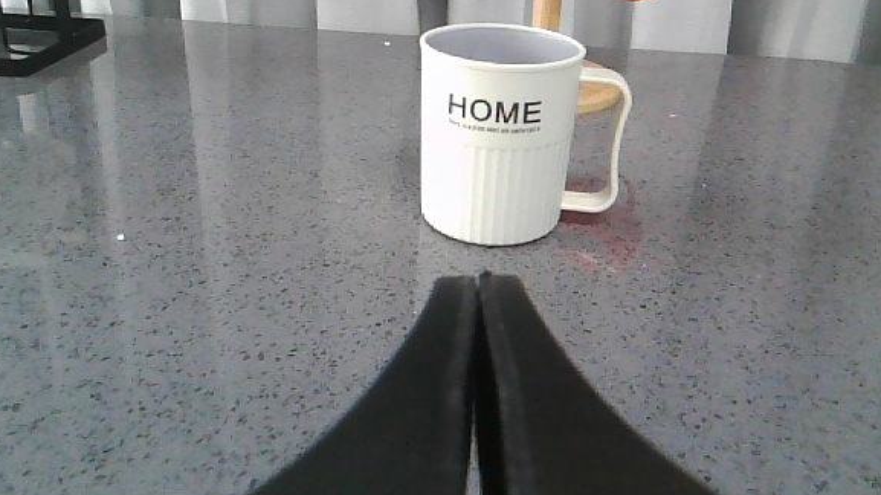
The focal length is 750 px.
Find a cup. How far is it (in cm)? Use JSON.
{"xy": [498, 81], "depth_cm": 34.1}
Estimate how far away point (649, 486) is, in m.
0.062
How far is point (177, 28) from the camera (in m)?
0.731
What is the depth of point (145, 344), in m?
0.302
